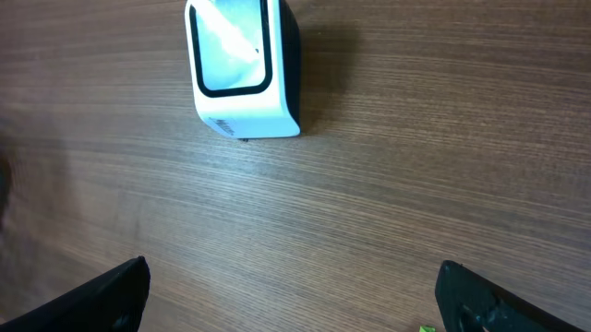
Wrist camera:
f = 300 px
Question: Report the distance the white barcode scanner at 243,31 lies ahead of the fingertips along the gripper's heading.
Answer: 18.9 centimetres.

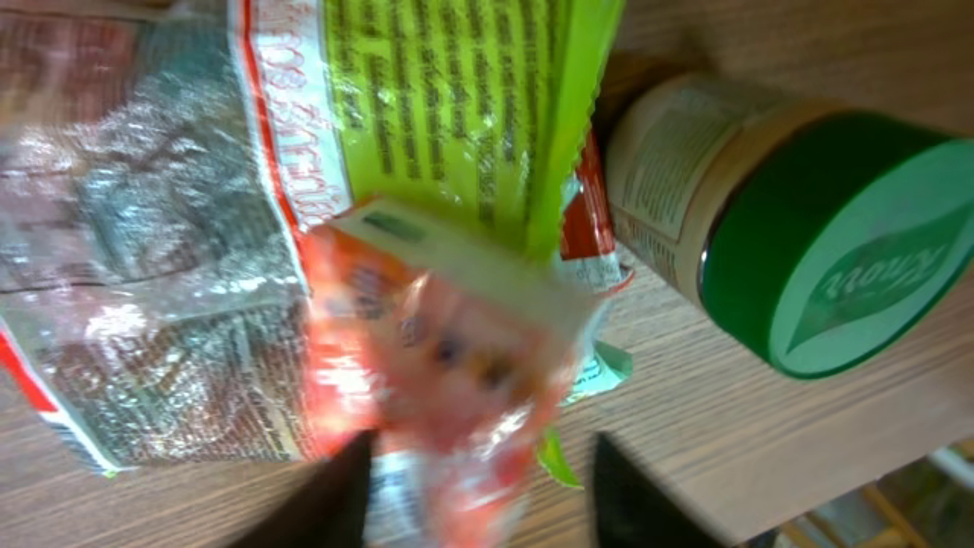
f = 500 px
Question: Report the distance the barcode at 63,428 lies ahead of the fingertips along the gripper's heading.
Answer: 2.4 centimetres.

